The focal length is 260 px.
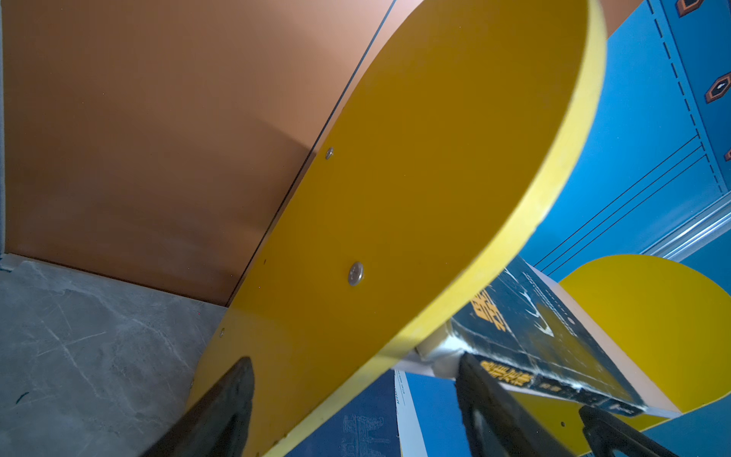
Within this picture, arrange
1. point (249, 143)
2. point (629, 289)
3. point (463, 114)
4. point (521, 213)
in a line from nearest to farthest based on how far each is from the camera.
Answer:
point (521, 213)
point (463, 114)
point (249, 143)
point (629, 289)

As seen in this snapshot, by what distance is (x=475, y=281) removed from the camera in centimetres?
7.7

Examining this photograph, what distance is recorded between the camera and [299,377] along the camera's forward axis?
12.9 cm

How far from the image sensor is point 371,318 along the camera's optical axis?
99mm

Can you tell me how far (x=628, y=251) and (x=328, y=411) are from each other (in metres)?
0.889

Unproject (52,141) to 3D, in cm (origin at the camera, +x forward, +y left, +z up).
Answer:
(30.3, 39.1, 10.2)

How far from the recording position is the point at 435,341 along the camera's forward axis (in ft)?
0.302

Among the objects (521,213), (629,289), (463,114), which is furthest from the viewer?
(629,289)

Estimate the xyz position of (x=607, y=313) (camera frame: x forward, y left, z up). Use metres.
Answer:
(0.426, -0.384, -0.126)

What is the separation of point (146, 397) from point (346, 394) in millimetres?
409

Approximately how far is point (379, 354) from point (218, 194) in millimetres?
382

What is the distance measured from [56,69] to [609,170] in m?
0.850

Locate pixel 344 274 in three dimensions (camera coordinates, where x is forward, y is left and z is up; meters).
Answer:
(0.127, 0.011, -0.021)

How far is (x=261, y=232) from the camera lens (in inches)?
17.21

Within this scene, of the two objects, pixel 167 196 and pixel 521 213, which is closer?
pixel 521 213

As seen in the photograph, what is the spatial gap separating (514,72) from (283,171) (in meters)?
0.347

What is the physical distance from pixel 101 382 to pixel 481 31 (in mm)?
523

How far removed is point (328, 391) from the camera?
4.19 inches

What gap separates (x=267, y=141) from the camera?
13.90 inches

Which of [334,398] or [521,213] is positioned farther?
[334,398]

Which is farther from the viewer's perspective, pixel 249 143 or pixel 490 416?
pixel 249 143

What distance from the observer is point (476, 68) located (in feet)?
0.329

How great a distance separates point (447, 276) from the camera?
0.256 ft
